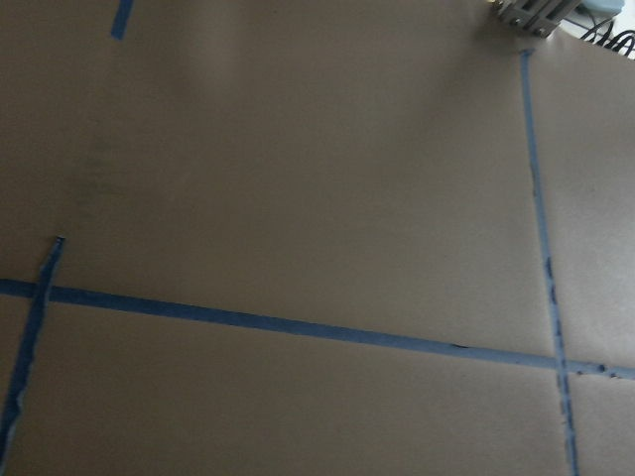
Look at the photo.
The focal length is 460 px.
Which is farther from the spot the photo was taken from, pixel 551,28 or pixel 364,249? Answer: pixel 551,28
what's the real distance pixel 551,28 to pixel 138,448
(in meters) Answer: 0.57 m
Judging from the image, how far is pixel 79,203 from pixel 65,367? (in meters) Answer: 0.11 m
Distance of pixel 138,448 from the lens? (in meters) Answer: 0.28 m
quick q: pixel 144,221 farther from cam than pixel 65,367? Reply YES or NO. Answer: YES
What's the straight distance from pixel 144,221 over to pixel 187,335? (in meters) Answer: 0.09 m
